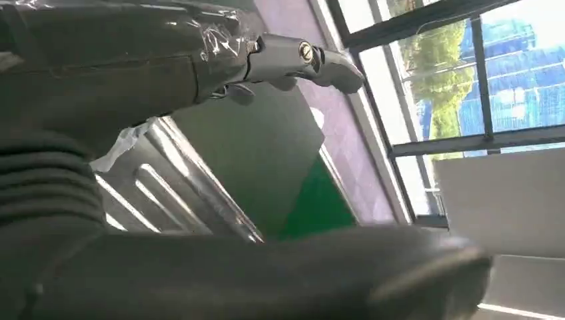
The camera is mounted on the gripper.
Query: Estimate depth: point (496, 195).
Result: 256.3 centimetres
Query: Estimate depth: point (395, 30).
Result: 209.0 centimetres
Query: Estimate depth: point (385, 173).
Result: 290.9 centimetres
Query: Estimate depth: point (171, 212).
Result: 32.1 centimetres
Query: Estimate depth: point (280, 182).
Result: 58.9 centimetres
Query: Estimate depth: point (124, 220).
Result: 28.2 centimetres
